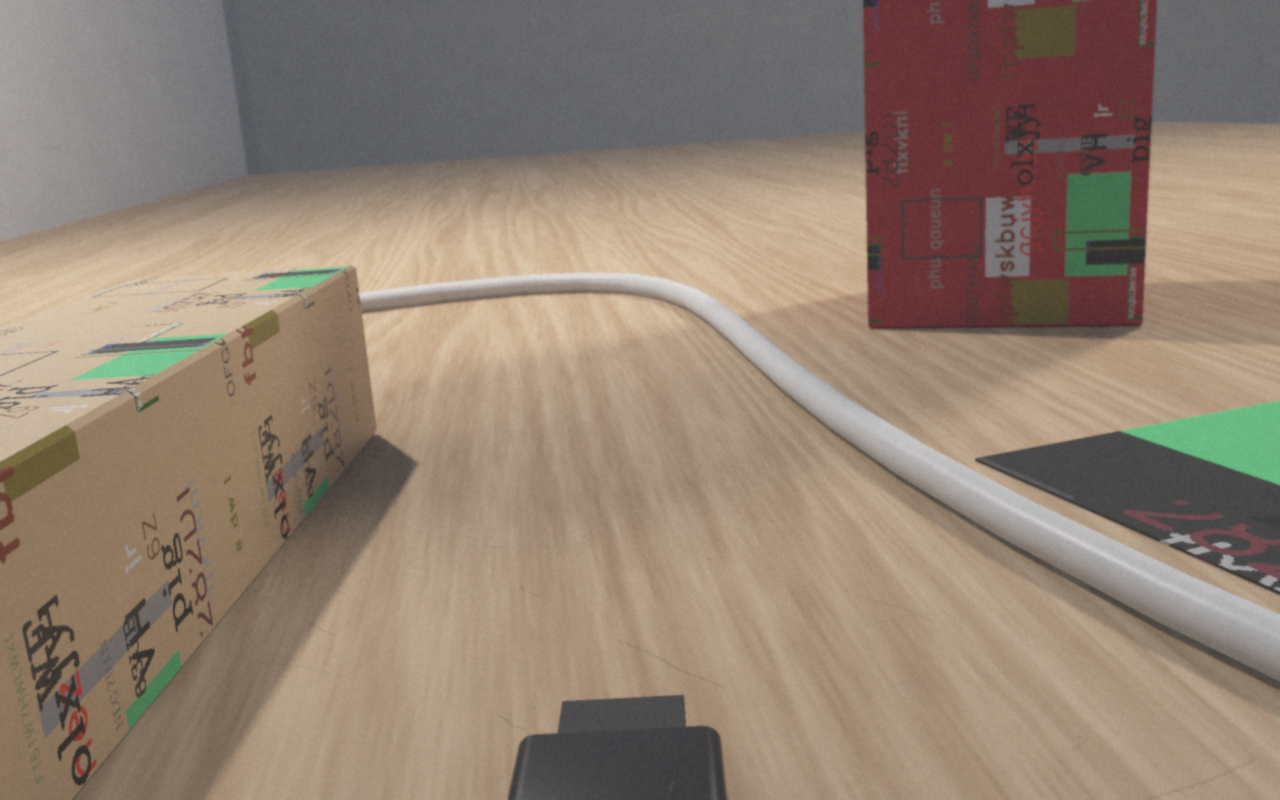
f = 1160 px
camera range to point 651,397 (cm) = 26.4
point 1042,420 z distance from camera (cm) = 22.7
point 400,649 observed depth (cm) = 14.8
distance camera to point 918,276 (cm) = 31.3
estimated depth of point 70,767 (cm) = 11.8
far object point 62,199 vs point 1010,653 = point 62,199
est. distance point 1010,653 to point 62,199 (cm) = 92.2
